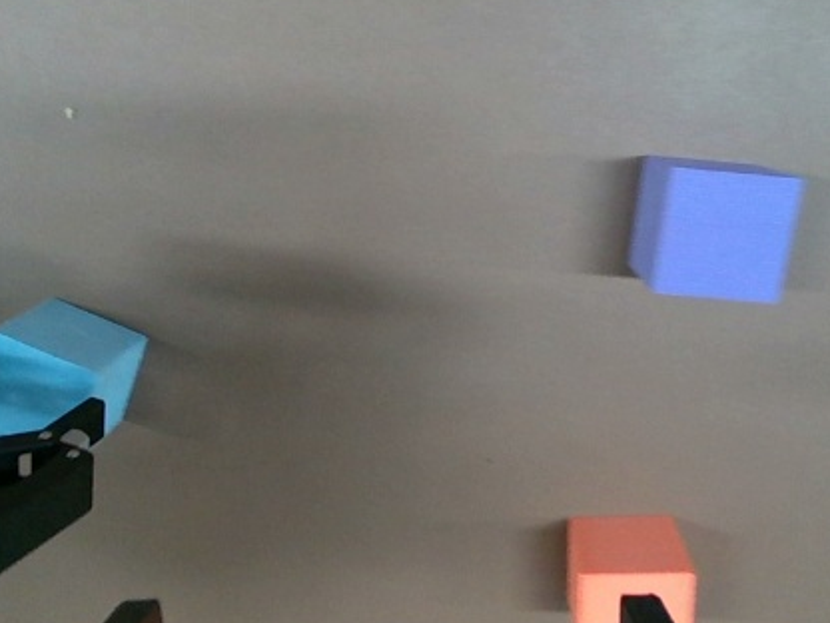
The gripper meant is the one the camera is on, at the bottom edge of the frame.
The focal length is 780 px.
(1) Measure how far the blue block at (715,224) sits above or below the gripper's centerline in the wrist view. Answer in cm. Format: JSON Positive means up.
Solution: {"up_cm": 8.5}
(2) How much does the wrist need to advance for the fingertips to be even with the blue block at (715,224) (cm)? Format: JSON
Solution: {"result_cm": 19.8}
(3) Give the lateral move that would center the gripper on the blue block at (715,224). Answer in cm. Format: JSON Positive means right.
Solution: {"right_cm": 13.7}
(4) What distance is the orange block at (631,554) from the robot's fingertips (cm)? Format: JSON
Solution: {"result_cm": 30.6}
